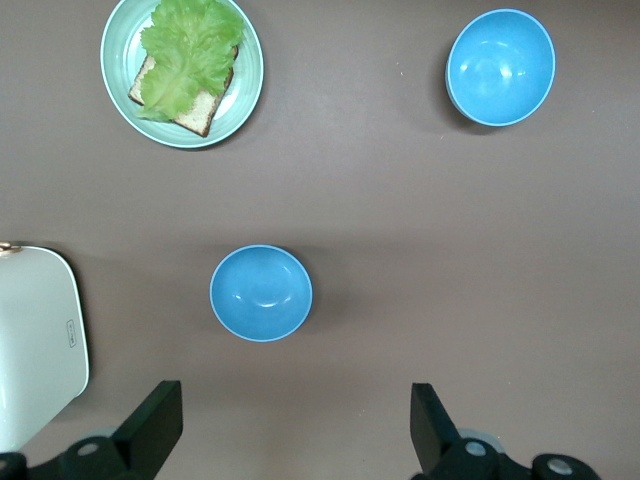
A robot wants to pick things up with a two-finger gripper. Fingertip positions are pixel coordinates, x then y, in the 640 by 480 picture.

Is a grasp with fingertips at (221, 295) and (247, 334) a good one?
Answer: No

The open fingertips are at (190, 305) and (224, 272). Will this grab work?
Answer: No

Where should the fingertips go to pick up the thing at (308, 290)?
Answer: [[210, 311], [264, 288]]

